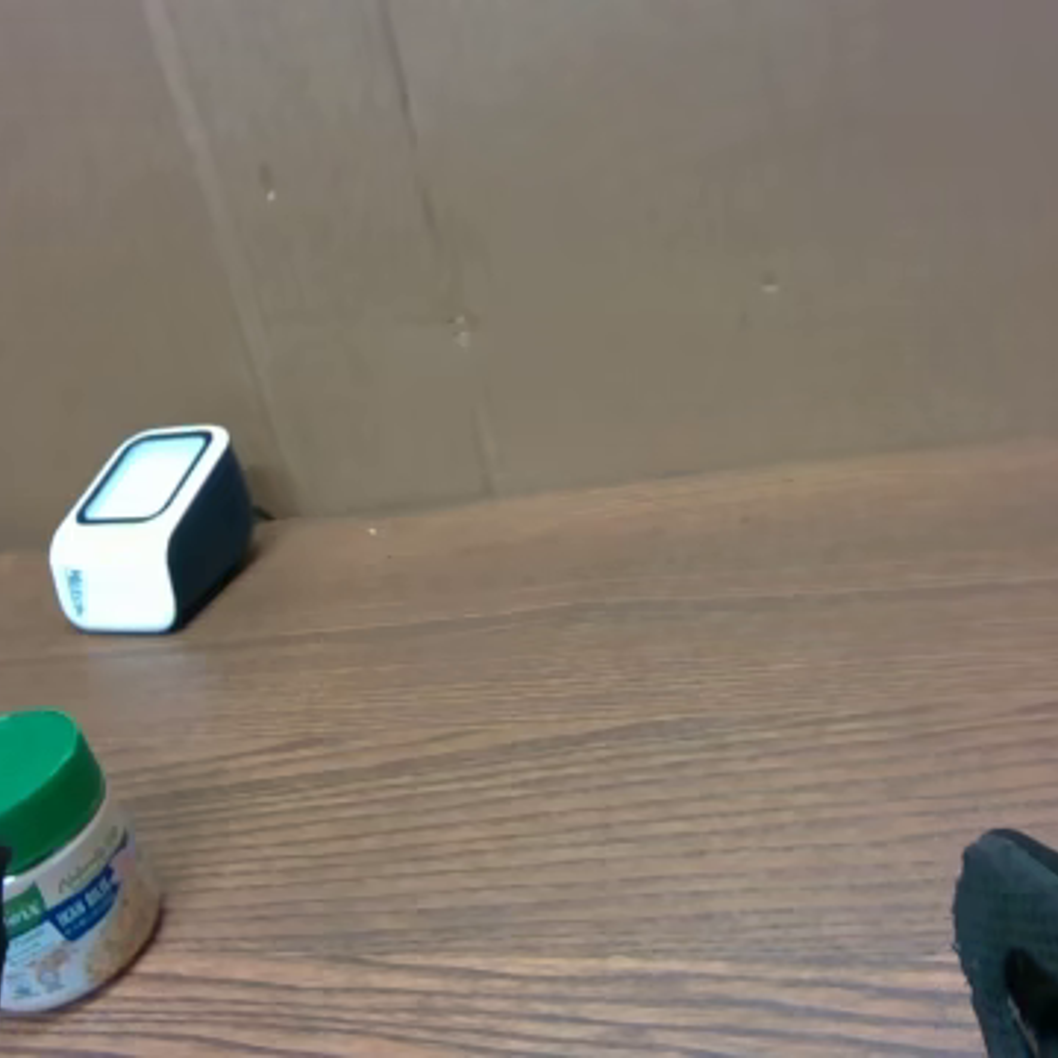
Query: If only the left half of the picture were blacked out, would the jar be mostly blacked out too?
Result: Yes
Query: If someone said the white barcode scanner is nearer the camera than the jar, would they be wrong or right?
Result: Wrong
Query: Is it true that the white barcode scanner is closer to the camera than the jar?
Result: No
